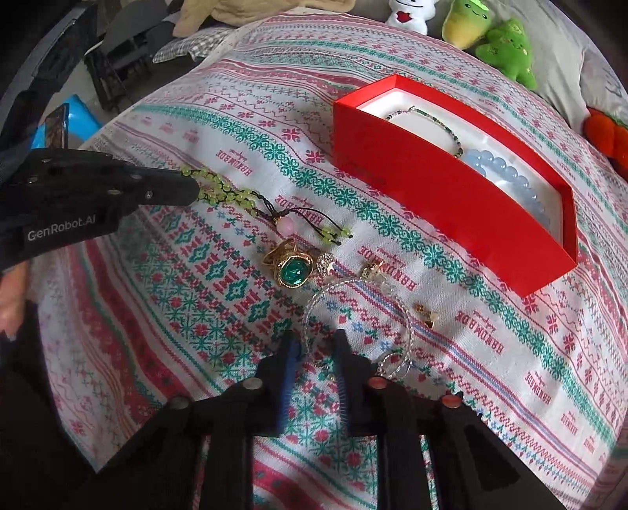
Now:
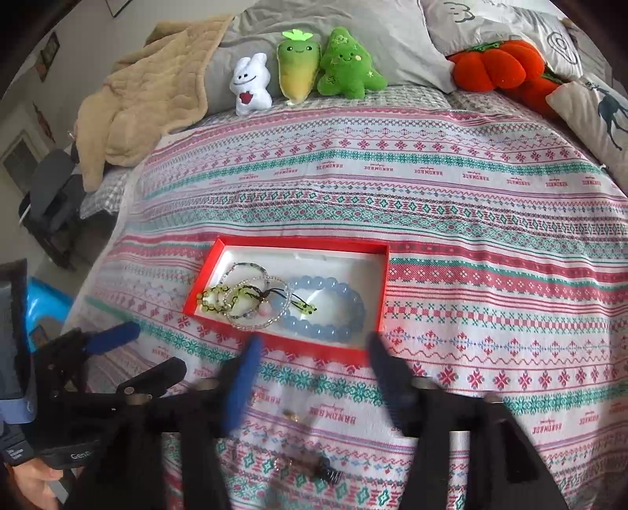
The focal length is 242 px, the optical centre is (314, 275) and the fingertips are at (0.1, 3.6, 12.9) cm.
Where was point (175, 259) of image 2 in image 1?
[298, 82]
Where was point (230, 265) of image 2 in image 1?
[402, 107]
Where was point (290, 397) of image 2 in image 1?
[433, 285]
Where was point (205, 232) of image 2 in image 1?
[350, 77]
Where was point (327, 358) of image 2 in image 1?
[484, 260]
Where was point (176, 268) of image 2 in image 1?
[299, 88]
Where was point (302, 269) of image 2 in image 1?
[493, 153]
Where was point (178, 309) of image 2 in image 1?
[286, 121]
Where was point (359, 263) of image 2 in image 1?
[542, 186]
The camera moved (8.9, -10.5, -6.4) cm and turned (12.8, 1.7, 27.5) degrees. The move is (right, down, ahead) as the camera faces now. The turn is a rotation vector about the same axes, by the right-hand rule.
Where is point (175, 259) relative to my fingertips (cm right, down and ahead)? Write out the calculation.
Match in image 1: (298, 82)
Lens distortion: too large to triangulate
Depth by eye ≈ 29.9 cm
Right of the camera ≈ -19.5 cm
Down from the camera ≈ -2.2 cm
From the fingertips = (right, down, depth) − fingertips = (-19.5, -2.2, 29.9) − (0.1, 3.6, 12.9) = (-19.6, -5.8, 17.0) cm
Between the fingers? no
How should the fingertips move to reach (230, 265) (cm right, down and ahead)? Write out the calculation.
Match in image 1: (402, 107)
Lens distortion: too large to triangulate
Depth by eye ≈ 24.2 cm
Right of the camera ≈ -8.8 cm
Down from the camera ≈ -1.1 cm
From the fingertips = (right, down, depth) − fingertips = (-8.8, -1.1, 24.2) − (0.1, 3.6, 12.9) = (-8.9, -4.7, 11.3) cm
Between the fingers? no
